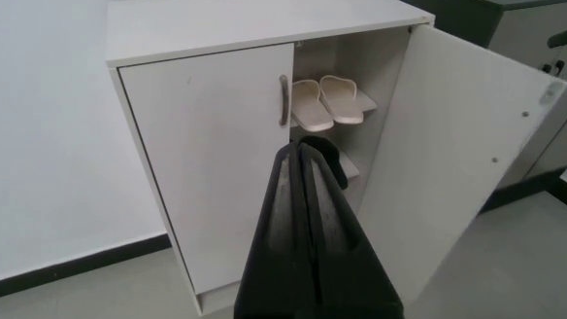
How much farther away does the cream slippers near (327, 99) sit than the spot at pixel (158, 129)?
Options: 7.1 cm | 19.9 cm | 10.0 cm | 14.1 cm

19.9 cm

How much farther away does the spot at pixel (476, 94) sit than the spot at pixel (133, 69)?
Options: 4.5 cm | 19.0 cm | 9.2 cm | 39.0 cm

9.2 cm

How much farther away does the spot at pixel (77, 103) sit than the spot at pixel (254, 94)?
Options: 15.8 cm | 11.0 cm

15.8 cm

